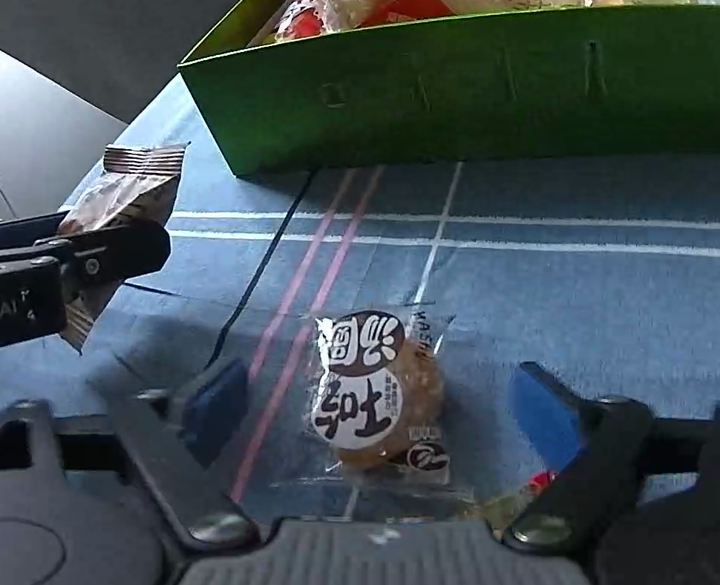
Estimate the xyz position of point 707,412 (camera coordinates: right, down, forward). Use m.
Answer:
(0.100, 0.038, 0.136)

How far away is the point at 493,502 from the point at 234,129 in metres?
0.20

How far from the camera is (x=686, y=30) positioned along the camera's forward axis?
15.6 centimetres

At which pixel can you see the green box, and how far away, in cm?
[524, 99], 20.2 cm

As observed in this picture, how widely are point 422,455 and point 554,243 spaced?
98 mm

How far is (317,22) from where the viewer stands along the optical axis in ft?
0.88

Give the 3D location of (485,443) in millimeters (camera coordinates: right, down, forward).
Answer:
(36, 44, 154)

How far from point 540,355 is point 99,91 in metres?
0.92

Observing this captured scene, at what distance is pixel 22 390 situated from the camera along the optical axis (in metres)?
0.23

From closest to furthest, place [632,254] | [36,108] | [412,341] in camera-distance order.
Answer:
[412,341] → [632,254] → [36,108]

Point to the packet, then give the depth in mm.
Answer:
(131, 196), 180 mm

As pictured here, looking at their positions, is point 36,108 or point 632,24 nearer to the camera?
point 632,24

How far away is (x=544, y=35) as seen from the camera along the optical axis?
17.7 centimetres

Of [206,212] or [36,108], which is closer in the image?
[206,212]

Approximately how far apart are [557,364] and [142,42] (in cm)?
74.7

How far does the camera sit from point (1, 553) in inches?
1.86

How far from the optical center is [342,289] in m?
0.21

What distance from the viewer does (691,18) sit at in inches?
6.00

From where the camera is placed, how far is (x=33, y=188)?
1.10 metres

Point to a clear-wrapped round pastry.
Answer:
(387, 400)
